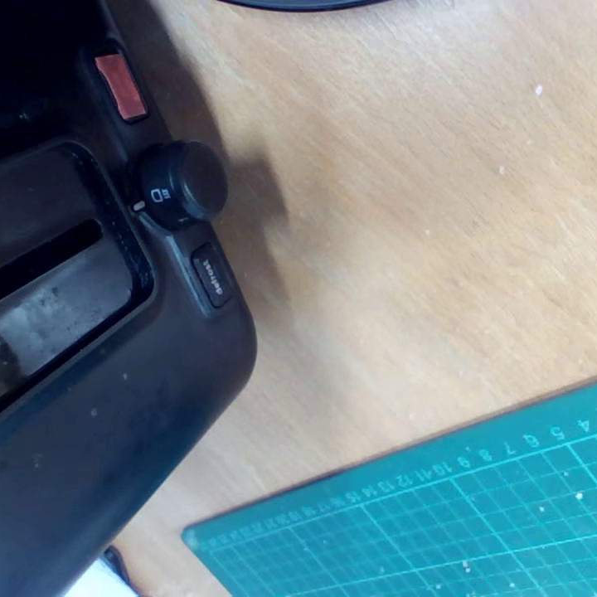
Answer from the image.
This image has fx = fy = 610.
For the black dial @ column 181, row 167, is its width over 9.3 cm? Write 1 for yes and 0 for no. 0
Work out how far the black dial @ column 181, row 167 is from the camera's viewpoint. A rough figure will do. Depth: 10 in.
